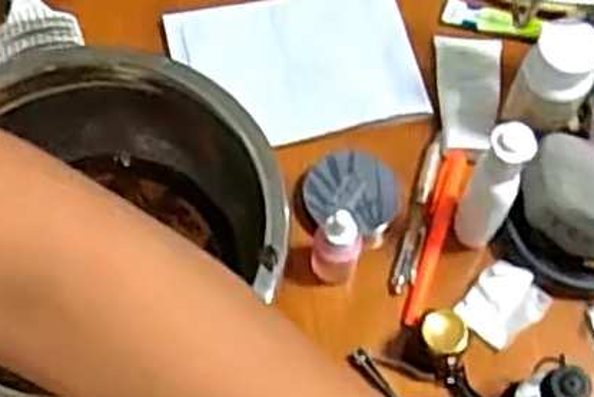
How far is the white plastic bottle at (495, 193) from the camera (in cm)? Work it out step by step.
Opposite edges: (523, 122), (465, 248)
Physical size: about 9.6 cm
Apparent size = sqrt((523 - 465)^2 + (248 - 122)^2) = 139 px
Focal length: about 890 px
Distance from the camera = focal length * physical size / apparent size = 890 * 9.6 / 139 = 61.5 cm
